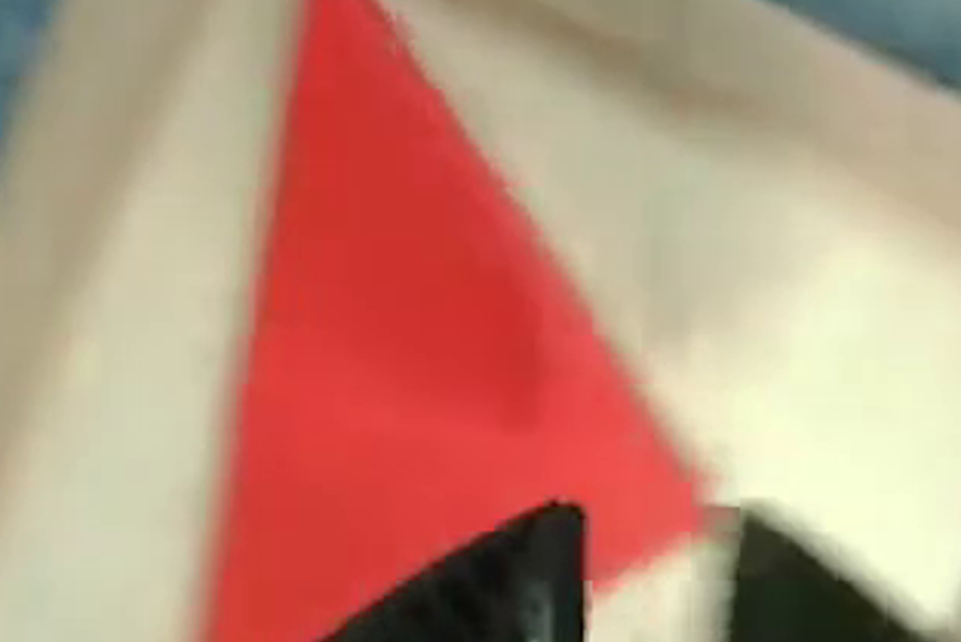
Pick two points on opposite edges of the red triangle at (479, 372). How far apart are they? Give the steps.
Real size ≈ 4.0 cm
Edges: (250, 339), (645, 397)
Size in the image = √((645 − 250)² + (397 − 339)²) = 399 px
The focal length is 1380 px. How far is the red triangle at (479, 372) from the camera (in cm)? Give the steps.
Depth = focal length × real size / size in the image = 1380 × 4.0 / 399 = 13.8 cm
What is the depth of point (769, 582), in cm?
11.2
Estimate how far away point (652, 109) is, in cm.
13.5
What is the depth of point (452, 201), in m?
0.13
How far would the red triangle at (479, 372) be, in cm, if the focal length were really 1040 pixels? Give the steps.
Depth = focal length × real size / size in the image = 1040 × 4.0 / 399 = 10.4 cm
